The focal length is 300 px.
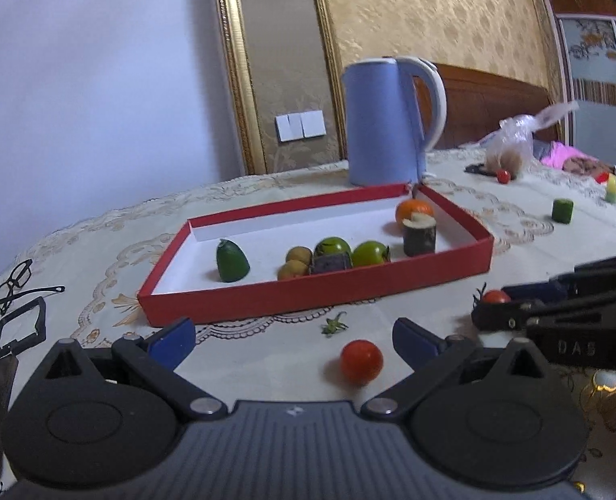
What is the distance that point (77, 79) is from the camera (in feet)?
2.147

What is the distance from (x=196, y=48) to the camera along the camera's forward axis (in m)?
0.798

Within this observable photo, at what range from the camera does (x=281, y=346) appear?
20.3 centimetres

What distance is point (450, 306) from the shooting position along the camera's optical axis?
0.210 metres

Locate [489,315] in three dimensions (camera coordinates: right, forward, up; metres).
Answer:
(0.111, 0.156, -0.040)

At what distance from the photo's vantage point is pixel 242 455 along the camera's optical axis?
0.142 ft

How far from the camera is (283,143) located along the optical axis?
96.4 centimetres

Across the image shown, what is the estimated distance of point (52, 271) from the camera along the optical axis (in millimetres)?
377

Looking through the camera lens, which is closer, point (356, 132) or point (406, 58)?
point (406, 58)

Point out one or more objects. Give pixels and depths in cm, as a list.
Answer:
- blue kettle (384, 120): 45.7 cm
- red tray (315, 292): 22.3 cm

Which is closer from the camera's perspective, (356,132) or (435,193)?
(435,193)

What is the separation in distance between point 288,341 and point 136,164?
3.036 feet

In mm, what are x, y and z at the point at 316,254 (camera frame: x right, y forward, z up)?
(8, 262, -4)

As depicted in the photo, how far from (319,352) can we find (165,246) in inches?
11.93

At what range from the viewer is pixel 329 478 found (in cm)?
3.9

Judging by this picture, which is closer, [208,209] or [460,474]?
[460,474]

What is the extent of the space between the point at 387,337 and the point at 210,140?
37.25 inches

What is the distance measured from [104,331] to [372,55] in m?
1.257
